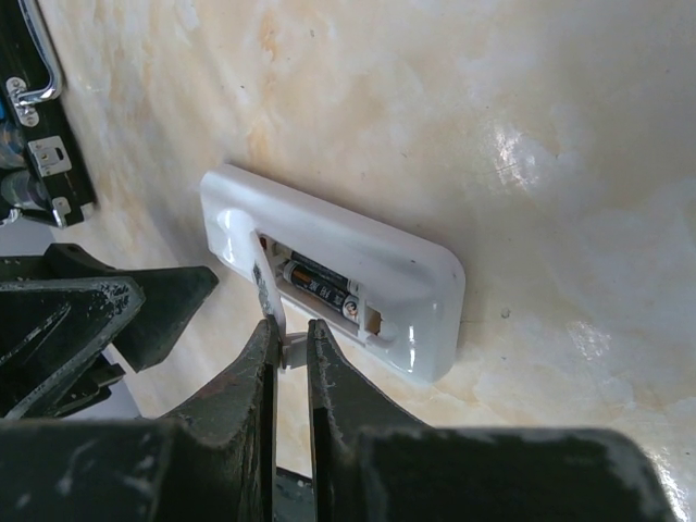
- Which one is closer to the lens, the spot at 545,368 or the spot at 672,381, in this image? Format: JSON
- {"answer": "spot at 672,381"}
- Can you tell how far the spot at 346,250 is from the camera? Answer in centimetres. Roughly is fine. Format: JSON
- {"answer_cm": 15}
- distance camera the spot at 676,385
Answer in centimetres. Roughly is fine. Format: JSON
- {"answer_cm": 11}
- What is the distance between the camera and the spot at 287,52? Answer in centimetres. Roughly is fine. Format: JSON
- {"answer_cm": 16}
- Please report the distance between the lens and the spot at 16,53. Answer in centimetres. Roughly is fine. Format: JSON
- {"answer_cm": 34}
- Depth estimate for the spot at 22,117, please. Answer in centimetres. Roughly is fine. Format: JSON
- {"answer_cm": 34}
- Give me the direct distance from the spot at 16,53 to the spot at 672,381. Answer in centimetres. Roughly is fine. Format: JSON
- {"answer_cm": 44}
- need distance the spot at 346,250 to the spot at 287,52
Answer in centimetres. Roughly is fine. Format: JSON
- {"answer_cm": 7}
